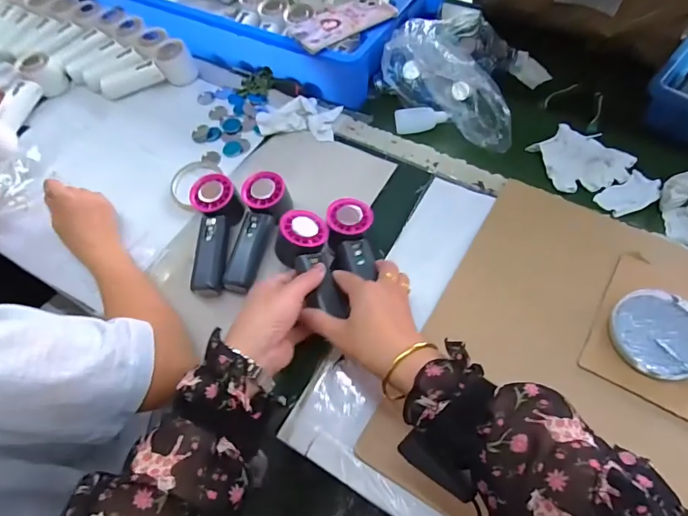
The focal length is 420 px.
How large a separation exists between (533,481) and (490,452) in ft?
0.104

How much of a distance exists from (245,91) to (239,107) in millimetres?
41

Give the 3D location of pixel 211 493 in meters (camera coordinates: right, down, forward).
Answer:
(-0.100, 0.182, 0.337)

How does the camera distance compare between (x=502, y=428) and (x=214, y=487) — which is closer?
(x=502, y=428)

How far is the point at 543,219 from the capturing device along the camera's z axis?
21.05 inches

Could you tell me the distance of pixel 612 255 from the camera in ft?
1.604

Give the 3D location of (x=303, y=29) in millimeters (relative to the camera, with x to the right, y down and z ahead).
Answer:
(-58, -344, 641)

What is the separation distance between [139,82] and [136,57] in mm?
45

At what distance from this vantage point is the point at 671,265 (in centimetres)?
47.5

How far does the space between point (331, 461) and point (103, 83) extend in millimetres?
713

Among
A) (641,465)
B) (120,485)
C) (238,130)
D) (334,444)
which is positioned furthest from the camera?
(238,130)

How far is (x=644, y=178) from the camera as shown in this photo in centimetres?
56.0

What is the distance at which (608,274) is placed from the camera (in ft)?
1.578

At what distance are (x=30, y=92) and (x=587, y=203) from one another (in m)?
0.920

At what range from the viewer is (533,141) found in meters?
0.614

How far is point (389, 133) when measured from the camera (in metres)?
0.660

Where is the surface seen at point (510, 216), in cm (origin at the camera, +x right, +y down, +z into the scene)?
(23.1, -5.8, 55.7)

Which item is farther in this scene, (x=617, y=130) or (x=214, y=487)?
(x=617, y=130)

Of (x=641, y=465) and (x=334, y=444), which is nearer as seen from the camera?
(x=641, y=465)

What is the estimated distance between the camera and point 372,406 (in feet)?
1.477

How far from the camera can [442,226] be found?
559 mm

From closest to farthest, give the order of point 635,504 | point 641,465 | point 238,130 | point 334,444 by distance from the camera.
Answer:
point 635,504, point 641,465, point 334,444, point 238,130

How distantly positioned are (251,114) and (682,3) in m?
0.675
